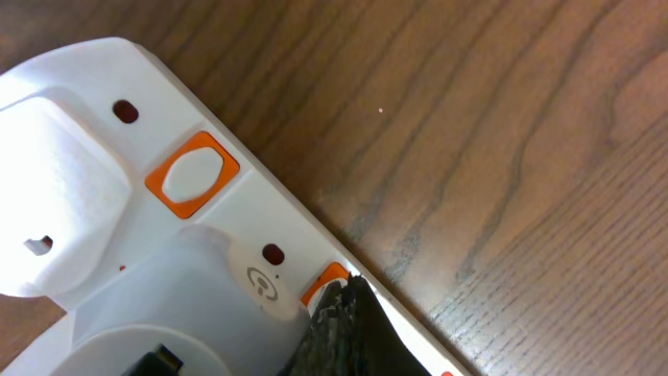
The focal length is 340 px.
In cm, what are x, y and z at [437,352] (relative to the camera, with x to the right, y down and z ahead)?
(3.6, 5.7, 11.5)

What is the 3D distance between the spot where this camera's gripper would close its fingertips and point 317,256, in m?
0.017

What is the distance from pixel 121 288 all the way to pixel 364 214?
0.262 ft

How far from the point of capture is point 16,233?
87 millimetres

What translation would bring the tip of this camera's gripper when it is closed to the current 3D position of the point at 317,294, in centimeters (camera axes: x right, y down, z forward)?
(-0.4, -0.2, 0.9)

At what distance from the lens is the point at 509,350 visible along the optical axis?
0.138 m

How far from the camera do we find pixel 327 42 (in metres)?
0.115

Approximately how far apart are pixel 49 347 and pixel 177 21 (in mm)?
96

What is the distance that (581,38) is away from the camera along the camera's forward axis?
0.403ft

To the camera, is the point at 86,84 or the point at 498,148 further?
the point at 498,148

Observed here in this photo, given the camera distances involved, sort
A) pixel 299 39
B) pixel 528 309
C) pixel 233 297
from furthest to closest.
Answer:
pixel 528 309 → pixel 299 39 → pixel 233 297

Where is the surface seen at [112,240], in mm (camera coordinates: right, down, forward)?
(-59, 15, 91)

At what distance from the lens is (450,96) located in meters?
0.122

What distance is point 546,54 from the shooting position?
0.123 meters

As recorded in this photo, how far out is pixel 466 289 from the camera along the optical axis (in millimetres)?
133

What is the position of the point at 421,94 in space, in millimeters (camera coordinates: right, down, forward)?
(32, -33, 121)

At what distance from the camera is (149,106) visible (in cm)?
9.2

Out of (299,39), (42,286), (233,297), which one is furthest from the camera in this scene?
(299,39)

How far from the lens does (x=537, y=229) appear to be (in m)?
0.132

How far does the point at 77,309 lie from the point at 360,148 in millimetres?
91

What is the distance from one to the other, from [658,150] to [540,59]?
6.2 cm

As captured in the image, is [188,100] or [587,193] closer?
[188,100]

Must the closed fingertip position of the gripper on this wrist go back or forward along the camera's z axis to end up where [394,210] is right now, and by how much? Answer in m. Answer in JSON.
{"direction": "forward", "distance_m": 0.031}

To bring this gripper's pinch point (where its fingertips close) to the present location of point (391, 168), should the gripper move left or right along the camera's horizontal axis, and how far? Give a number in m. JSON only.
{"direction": "right", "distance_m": 0.022}

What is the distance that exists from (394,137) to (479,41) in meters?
0.046

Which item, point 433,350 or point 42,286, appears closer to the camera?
point 42,286

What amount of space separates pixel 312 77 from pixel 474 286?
0.331 ft
